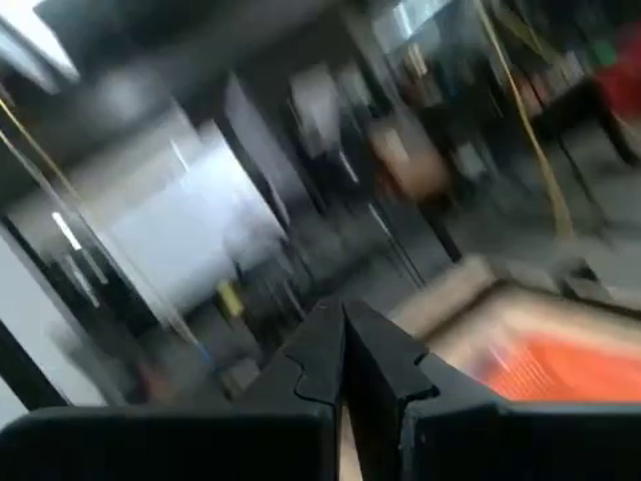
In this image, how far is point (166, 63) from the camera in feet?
10.758

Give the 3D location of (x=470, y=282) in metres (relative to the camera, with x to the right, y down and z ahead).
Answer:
(0.293, 0.082, 0.856)

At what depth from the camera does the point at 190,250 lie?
10.295 ft

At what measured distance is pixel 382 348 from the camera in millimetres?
76

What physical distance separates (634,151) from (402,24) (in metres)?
2.003

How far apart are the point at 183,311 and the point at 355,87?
2260mm

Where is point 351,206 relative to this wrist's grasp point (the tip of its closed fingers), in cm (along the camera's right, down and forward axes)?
(24.5, -29.7, 345.0)

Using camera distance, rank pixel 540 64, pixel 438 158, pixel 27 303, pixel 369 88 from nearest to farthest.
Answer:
pixel 438 158 → pixel 540 64 → pixel 27 303 → pixel 369 88

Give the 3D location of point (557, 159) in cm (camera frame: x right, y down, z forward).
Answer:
(187.5, -64.1, 347.7)

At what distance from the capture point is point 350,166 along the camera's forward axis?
3543 millimetres

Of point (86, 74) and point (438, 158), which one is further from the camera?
point (86, 74)

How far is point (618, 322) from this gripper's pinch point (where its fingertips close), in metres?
0.585

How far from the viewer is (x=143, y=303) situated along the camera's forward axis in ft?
10.747

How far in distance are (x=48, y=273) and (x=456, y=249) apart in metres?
3.003

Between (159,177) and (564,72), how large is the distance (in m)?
2.783

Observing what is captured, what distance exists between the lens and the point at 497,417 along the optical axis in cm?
3.7

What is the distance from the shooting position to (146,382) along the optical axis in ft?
8.985

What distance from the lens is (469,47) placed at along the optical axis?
371.1cm

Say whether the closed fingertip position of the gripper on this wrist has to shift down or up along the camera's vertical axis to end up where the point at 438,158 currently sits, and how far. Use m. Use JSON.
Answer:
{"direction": "up", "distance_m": 0.472}

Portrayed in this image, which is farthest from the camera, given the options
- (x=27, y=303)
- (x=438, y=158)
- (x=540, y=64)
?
(x=27, y=303)

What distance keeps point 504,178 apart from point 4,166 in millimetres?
3933

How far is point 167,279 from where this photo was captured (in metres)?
3.111

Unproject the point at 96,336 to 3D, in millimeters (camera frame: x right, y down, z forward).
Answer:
(-1425, 607, 2678)

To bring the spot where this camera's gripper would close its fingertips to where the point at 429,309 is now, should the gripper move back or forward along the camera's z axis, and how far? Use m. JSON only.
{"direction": "forward", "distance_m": 0.745}

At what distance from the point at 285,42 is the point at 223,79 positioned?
585 millimetres

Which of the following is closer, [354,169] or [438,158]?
[438,158]
